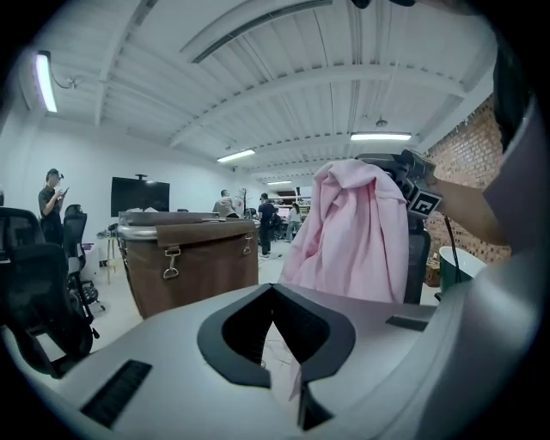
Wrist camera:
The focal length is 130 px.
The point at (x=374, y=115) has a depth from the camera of 1.7 m.
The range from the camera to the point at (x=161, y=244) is 0.2 m.
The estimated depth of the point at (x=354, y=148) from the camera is 3.0 m.
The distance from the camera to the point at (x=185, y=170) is 3.0 m.
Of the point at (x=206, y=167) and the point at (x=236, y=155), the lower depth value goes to the point at (x=236, y=155).
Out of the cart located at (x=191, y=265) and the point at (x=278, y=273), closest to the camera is the cart located at (x=191, y=265).
